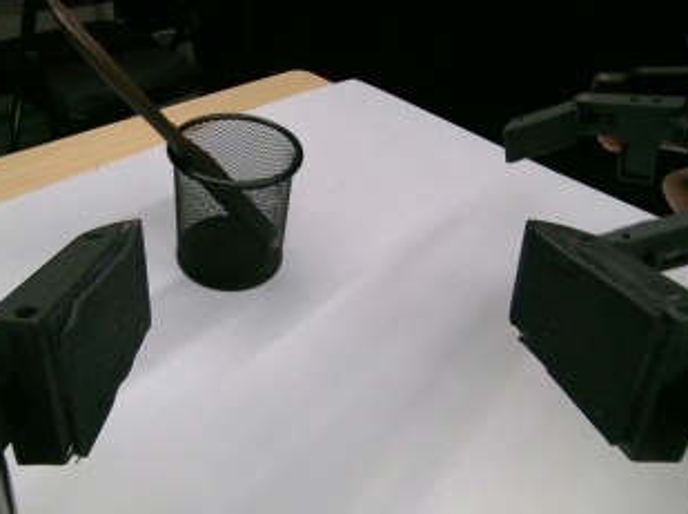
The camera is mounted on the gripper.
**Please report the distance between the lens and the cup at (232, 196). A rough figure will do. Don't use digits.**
Thirty centimetres

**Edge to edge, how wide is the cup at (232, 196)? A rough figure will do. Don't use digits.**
Seven centimetres

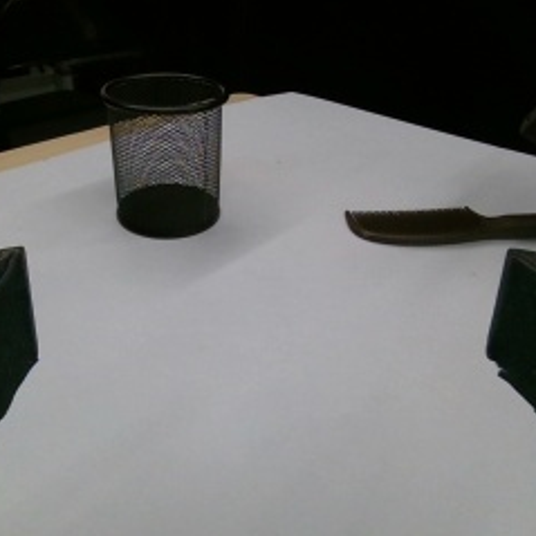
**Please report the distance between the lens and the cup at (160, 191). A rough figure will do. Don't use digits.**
Thirty-five centimetres

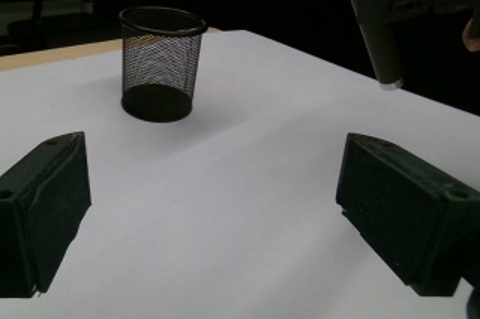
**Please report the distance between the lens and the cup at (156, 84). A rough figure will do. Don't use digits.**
Thirty-three centimetres

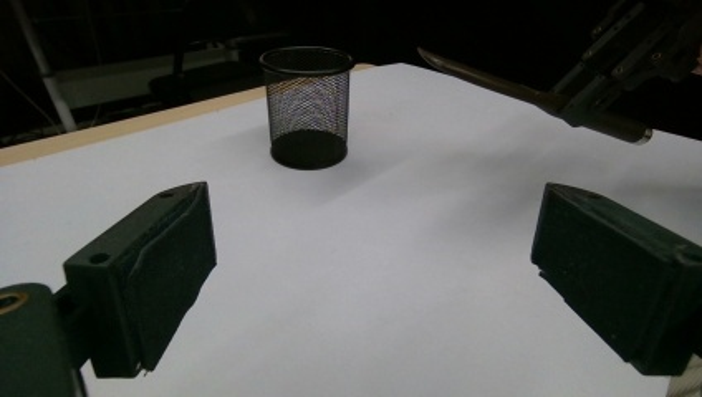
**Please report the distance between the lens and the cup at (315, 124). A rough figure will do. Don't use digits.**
Thirty-four centimetres

